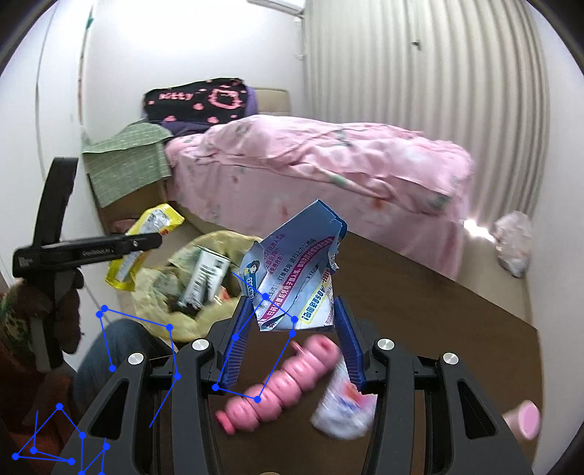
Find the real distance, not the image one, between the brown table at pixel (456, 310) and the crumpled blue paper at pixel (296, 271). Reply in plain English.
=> In the real scene, the brown table at pixel (456, 310) and the crumpled blue paper at pixel (296, 271) are separated by 34.7 cm, point to point.
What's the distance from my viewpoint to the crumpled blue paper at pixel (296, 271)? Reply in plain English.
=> The depth at the crumpled blue paper at pixel (296, 271) is 12.1 cm.
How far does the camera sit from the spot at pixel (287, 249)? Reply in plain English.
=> The spot at pixel (287, 249) has a depth from the camera of 12.4 cm.
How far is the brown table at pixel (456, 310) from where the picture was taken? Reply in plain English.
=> The distance from the camera to the brown table at pixel (456, 310) is 30.1 cm.
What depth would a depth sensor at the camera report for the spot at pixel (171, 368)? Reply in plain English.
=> From the viewpoint of this photo, the spot at pixel (171, 368) is 6.5 cm away.
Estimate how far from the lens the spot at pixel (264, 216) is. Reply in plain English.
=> The image puts the spot at pixel (264, 216) at a depth of 81.0 cm.
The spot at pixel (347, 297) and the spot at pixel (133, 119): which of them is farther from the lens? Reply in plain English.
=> Of the two, the spot at pixel (347, 297) and the spot at pixel (133, 119), the farther is the spot at pixel (133, 119).
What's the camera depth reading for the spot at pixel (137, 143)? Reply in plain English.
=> The spot at pixel (137, 143) lies at roughly 115.6 cm from the camera.
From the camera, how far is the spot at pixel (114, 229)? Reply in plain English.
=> Looking through the camera, the spot at pixel (114, 229) is about 149.9 cm away.
